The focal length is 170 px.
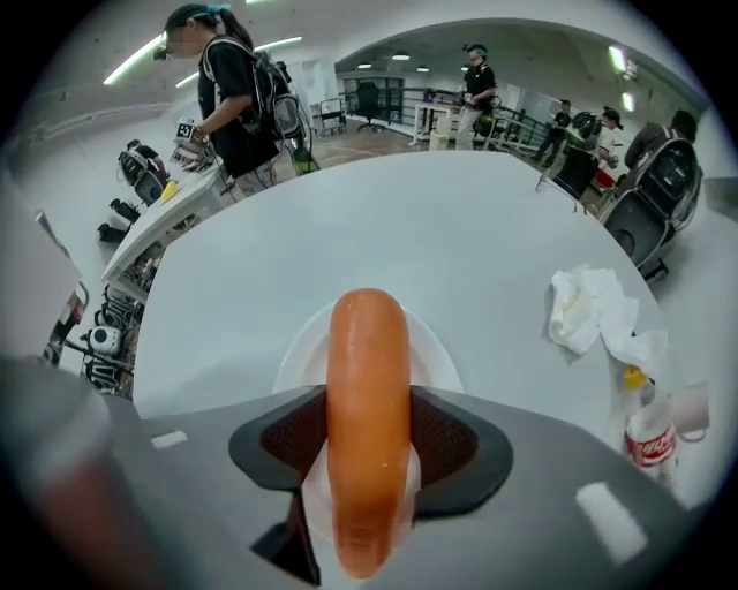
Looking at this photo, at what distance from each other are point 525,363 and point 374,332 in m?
0.136

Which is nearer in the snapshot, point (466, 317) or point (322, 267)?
point (466, 317)

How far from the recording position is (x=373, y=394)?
0.275 ft

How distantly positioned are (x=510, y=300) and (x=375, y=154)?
9.446 feet

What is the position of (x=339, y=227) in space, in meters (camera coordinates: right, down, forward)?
(-0.037, -0.086, 0.207)

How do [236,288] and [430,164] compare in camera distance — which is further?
[430,164]

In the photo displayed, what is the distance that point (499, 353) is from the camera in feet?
0.398

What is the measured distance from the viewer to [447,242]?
7.24 inches

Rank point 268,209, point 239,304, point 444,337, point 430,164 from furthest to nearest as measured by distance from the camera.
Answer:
point 430,164 → point 268,209 → point 239,304 → point 444,337

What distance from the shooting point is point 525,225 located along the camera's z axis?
0.650 feet

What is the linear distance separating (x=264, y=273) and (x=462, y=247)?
22.5cm

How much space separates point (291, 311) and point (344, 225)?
12.5 cm

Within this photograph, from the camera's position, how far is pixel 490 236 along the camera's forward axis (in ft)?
0.612

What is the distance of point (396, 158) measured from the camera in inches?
12.28

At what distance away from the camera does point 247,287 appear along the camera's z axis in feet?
0.559

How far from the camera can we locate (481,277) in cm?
15.9

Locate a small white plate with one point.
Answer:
(303,346)

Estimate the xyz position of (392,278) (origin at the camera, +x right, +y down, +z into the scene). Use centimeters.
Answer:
(2.2, -1.7, 16.3)

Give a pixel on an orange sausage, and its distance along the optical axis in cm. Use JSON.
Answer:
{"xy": [367, 403], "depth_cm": 8.3}
